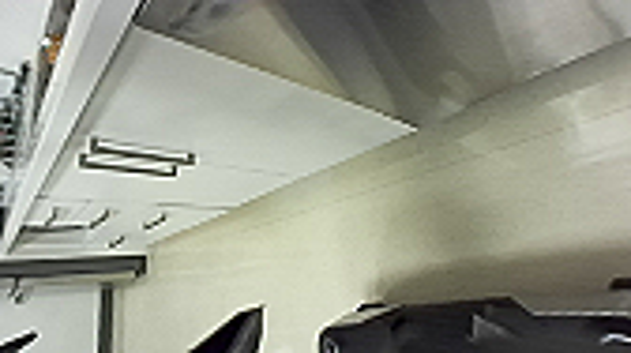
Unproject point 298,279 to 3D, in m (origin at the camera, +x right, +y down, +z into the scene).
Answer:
(-0.063, 0.403, 1.314)

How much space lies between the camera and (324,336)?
32.70 inches

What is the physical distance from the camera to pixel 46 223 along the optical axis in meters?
1.428

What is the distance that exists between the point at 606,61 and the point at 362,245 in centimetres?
77.0

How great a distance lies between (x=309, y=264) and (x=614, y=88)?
1.005m

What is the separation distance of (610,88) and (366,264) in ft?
2.490

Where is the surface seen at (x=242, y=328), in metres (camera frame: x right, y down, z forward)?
(-0.034, 0.072, 0.160)

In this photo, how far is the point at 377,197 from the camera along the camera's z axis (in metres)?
1.094

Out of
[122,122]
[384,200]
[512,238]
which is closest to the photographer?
[122,122]

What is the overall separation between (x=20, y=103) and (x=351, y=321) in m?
1.579

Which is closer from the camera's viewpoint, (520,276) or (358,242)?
(520,276)

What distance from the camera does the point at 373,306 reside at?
3.046 feet

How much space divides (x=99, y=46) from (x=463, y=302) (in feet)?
2.468

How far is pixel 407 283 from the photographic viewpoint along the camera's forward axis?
3.219 ft

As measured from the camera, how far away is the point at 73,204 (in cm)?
120.0

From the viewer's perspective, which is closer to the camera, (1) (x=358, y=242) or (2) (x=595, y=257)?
(2) (x=595, y=257)

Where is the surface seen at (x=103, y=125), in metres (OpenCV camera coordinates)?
(-0.425, -0.101, 0.681)

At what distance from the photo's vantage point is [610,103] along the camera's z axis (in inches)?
28.12

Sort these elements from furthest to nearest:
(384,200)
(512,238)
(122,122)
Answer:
(384,200) > (512,238) > (122,122)

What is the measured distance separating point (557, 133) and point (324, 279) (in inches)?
32.62

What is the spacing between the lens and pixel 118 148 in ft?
2.604

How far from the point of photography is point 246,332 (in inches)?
6.23
